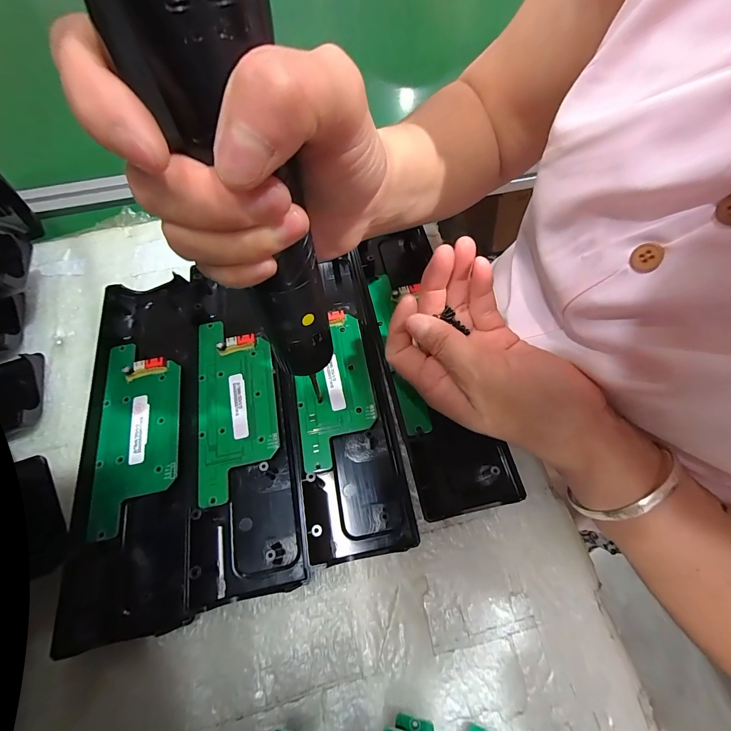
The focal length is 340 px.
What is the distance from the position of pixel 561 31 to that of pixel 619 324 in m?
0.16

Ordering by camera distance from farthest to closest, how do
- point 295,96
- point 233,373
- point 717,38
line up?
1. point 233,373
2. point 717,38
3. point 295,96

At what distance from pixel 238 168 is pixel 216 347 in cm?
19.0

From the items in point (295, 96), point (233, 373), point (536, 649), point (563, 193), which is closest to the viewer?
point (295, 96)

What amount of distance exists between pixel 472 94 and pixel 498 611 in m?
0.35

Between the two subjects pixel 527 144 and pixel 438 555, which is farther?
pixel 527 144

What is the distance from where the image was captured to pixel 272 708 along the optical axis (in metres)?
0.18

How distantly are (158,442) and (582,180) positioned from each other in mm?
291

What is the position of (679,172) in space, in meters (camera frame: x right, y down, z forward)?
(0.113, -0.069, 0.123)

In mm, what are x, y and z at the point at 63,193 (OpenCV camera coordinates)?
(-326, -186, 372)

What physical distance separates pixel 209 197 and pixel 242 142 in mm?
21

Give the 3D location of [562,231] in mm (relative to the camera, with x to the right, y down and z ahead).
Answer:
(104, -71, 181)

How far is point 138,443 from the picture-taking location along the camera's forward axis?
238 millimetres

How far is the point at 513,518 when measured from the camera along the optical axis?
0.22m

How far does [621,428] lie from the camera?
0.17 meters

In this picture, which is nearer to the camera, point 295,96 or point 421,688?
point 295,96

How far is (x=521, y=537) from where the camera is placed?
21.4 cm

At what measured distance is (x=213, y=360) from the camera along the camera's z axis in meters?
0.26

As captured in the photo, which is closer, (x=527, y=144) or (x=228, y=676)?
(x=228, y=676)

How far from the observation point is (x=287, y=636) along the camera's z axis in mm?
197

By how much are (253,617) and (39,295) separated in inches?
12.82

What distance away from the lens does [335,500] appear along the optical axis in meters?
0.23

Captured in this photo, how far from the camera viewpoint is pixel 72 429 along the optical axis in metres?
0.25
